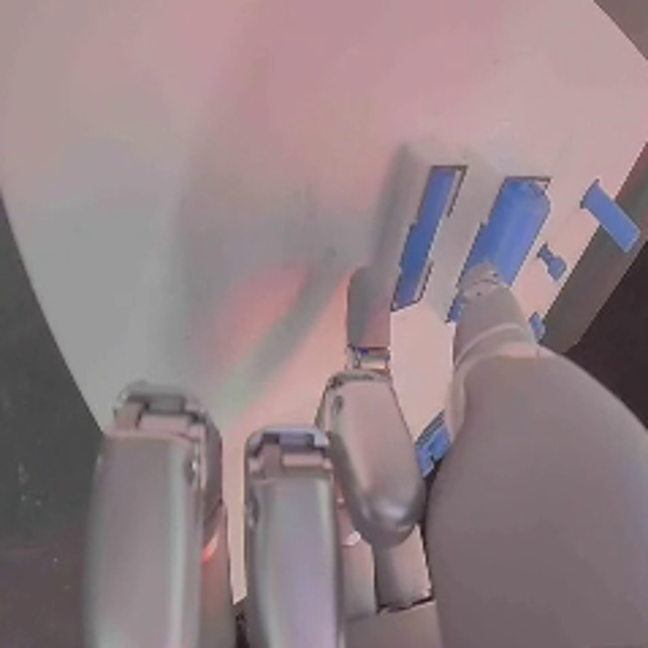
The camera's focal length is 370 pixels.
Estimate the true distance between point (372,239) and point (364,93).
around 4.8 cm
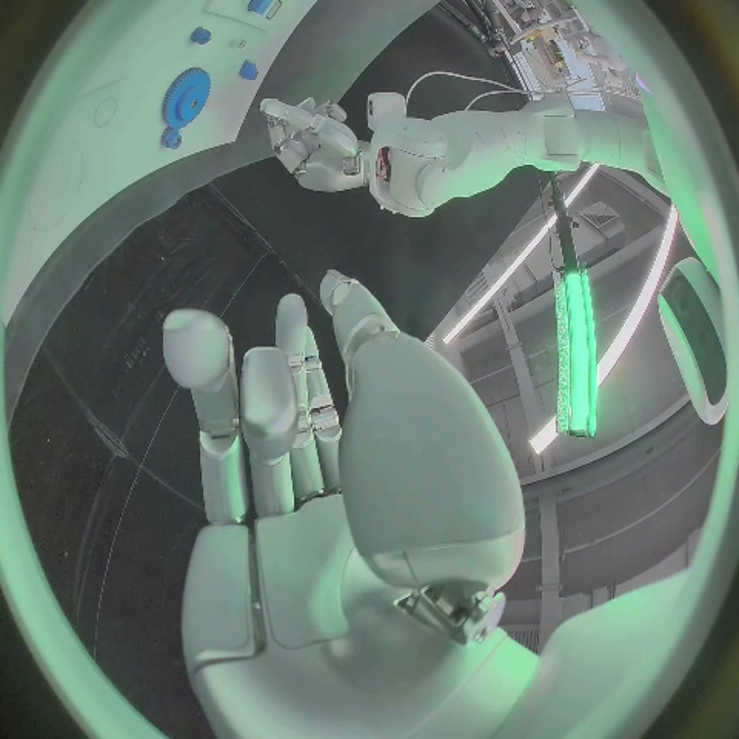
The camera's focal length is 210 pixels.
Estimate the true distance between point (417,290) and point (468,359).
around 196.0 cm
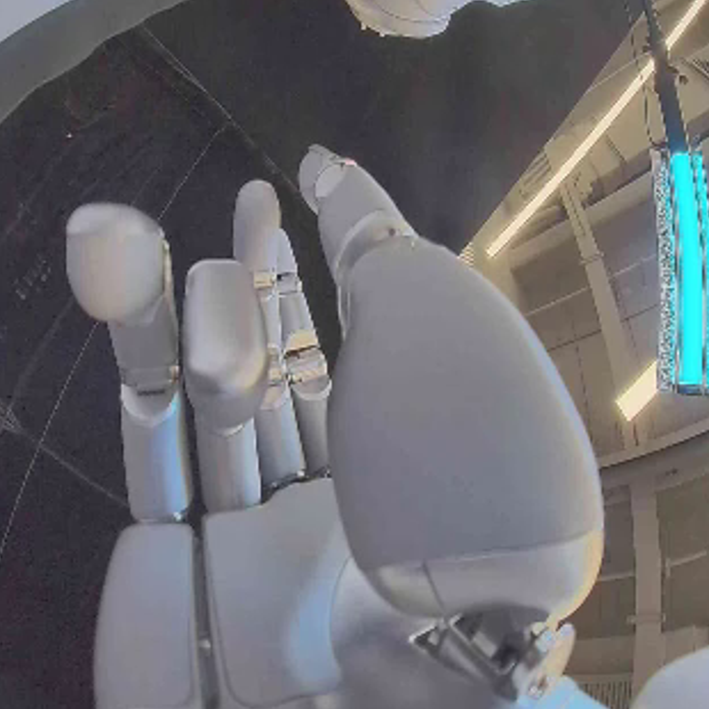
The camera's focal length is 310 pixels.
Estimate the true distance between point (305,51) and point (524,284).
around 257.7 cm
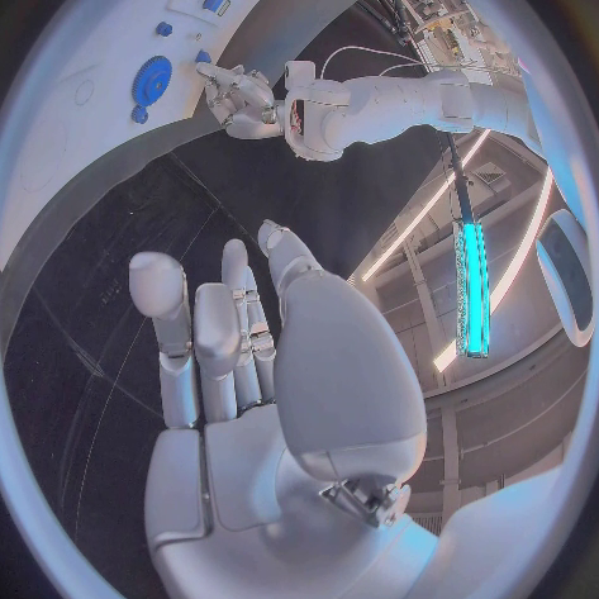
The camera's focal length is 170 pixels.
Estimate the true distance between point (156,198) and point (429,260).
around 321.4 cm
